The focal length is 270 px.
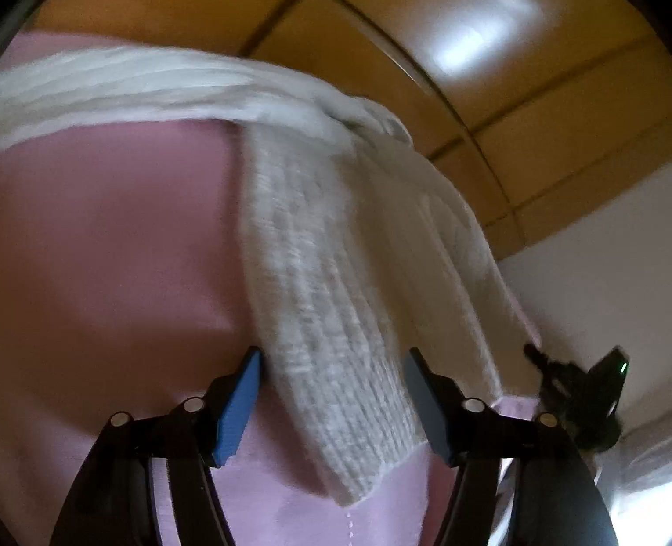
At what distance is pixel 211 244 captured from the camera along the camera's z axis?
14.0 centimetres

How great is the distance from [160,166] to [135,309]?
0.09 metres

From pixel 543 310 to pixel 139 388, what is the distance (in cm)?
120.8

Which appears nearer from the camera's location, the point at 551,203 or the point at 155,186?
the point at 155,186

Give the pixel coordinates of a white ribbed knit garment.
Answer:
(326, 278)

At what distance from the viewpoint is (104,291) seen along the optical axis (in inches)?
3.50

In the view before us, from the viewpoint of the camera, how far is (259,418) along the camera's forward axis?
0.11 meters

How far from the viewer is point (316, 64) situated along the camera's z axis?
0.30 metres

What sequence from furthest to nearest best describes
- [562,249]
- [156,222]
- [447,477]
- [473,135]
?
[562,249]
[473,135]
[447,477]
[156,222]

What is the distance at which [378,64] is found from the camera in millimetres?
309

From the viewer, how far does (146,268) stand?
10.8cm

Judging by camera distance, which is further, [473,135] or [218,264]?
[473,135]

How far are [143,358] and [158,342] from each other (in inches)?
0.42

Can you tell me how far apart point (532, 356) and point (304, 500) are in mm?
344

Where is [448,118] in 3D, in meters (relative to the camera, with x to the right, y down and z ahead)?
(0.206, -0.286, 0.408)

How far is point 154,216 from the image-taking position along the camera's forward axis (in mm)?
120

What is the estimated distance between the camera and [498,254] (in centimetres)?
95.8

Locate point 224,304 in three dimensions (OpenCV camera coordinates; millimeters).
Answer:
(-58, 16, 131)
